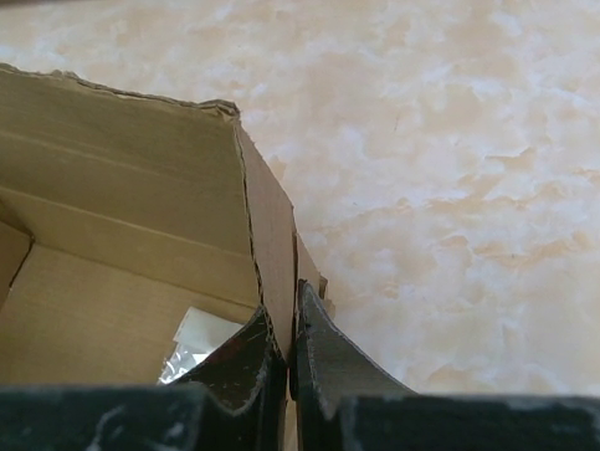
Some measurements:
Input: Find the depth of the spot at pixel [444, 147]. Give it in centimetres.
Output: 28.5 centimetres
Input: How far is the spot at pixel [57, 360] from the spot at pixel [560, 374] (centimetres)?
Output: 25.0 centimetres
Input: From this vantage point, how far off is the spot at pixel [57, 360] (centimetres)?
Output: 25.4 centimetres
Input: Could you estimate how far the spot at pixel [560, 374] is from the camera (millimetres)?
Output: 223 millimetres
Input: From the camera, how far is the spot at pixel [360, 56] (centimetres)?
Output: 32.3 centimetres
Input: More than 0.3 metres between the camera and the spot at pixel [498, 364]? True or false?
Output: False
